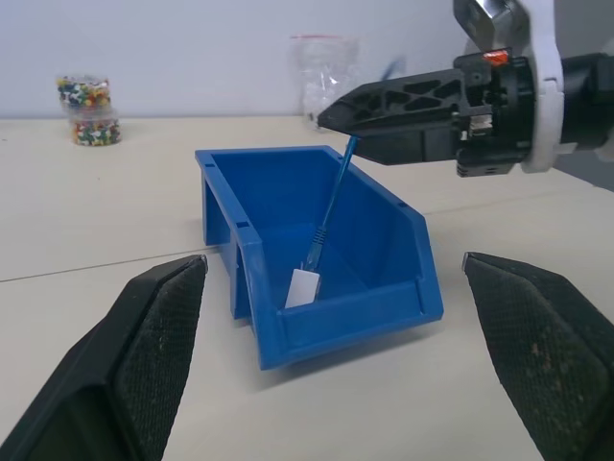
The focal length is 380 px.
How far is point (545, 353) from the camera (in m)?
0.07
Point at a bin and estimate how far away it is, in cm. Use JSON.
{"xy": [384, 226], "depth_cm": 27.0}
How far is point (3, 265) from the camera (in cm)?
28.7
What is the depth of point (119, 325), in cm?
6.5
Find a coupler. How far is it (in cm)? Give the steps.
Pixel: (304, 286)
Opposite edges: (289, 288), (316, 294)
Size in pixels = √((316 − 289)² + (294 − 288)²) = 28 px
Physical size ≈ 1.9 cm
Depth = focal length × physical size ÷ size in pixels = 380 × 1.9 ÷ 28 = 25.8 cm
